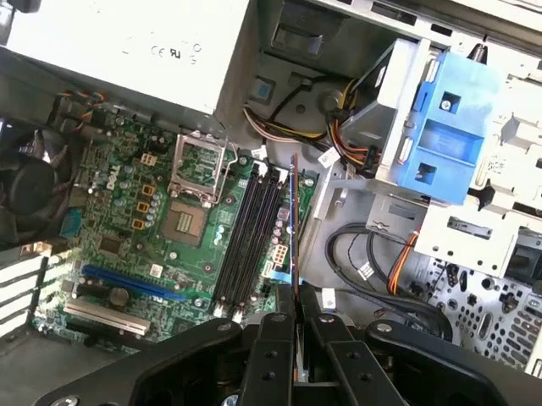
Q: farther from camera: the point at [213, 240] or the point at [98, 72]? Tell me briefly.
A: Looks like the point at [213, 240].
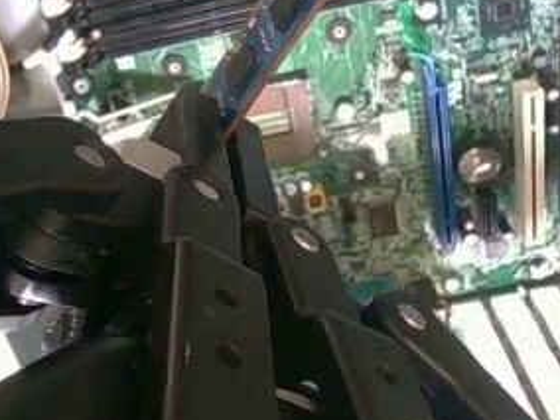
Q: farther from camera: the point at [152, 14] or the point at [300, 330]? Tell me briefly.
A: Looks like the point at [152, 14].
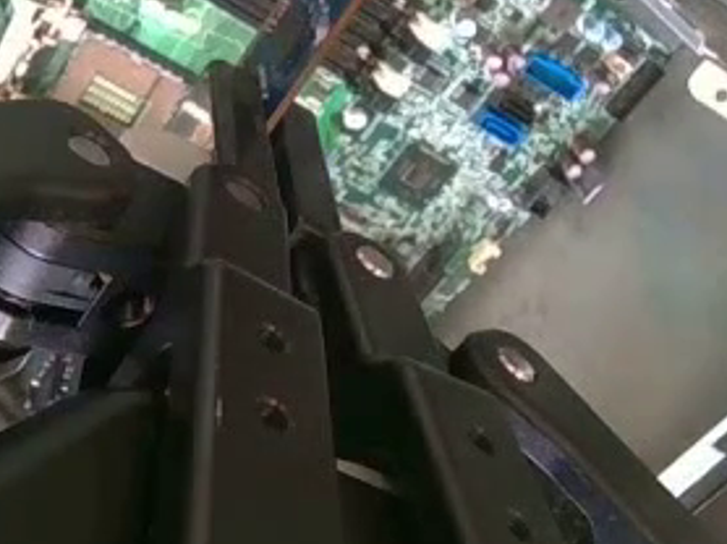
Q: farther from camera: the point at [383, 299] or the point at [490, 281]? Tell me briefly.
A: Looks like the point at [490, 281].
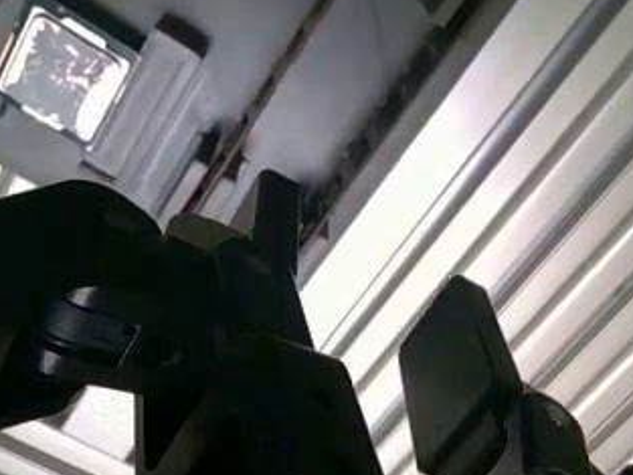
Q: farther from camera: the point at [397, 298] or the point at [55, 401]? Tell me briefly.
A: Looks like the point at [397, 298].
